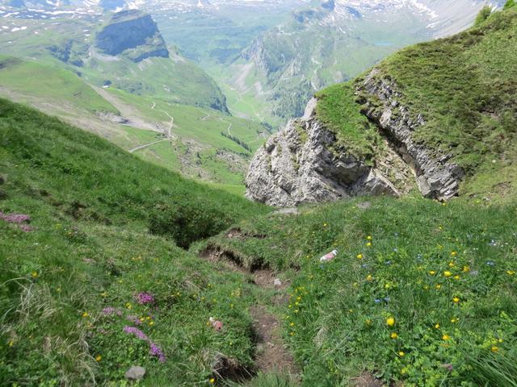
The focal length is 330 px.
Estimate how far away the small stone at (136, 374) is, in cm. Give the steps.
Opposite edges: (125, 373), (145, 373)
Physical size ≈ 35.0 cm
Size in the image = 145 − 125 = 20 px
Distance from the camera = focal length × physical size ÷ size in the image = 330 × 35.0 ÷ 20 = 577.5 cm
